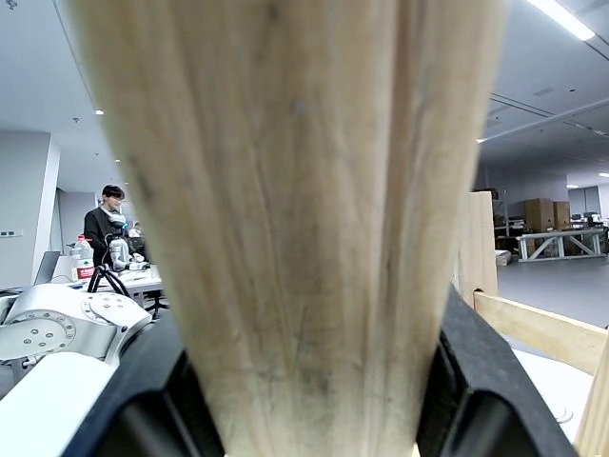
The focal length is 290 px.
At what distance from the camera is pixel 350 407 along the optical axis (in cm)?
6.2

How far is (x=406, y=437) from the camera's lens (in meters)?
0.067

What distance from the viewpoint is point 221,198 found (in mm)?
45

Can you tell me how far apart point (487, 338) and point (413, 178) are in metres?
0.039

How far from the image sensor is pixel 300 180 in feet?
0.146

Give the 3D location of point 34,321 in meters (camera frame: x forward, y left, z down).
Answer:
(0.266, 0.259, 0.073)

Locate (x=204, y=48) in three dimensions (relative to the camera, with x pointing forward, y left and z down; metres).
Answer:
(0.038, 0.014, -0.025)

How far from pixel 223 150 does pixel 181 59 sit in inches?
0.48

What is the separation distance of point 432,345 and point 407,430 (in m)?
0.024

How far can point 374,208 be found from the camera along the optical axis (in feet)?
0.154

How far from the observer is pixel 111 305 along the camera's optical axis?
308 mm

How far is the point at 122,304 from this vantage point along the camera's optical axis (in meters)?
0.316

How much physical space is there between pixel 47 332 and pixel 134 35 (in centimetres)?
34.6

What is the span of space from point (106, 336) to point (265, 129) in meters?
0.332

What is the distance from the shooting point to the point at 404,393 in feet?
0.201

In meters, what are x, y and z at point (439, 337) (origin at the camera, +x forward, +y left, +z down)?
(0.059, -0.025, 0.019)

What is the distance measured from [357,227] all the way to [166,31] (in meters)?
0.037

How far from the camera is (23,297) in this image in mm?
282
